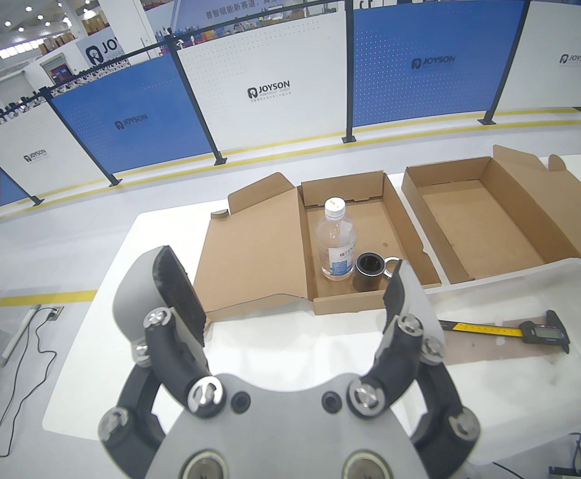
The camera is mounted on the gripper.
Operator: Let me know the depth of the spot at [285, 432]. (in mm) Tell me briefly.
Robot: The spot at [285, 432] lies at roughly 54 millimeters from the camera.
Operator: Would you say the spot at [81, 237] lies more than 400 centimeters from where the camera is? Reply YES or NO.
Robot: NO
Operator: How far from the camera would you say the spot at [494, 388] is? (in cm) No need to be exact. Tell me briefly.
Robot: Seen from the camera, the spot at [494, 388] lies at a depth of 29 centimeters.
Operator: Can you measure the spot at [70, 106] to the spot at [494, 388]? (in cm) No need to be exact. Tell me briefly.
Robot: Between the spot at [70, 106] and the spot at [494, 388], the distance is 356 centimeters.
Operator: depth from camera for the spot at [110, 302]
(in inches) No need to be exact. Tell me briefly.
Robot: From where the picture was taken, the spot at [110, 302] is about 20 inches away.
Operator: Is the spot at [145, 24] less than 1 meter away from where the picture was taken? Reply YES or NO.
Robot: NO
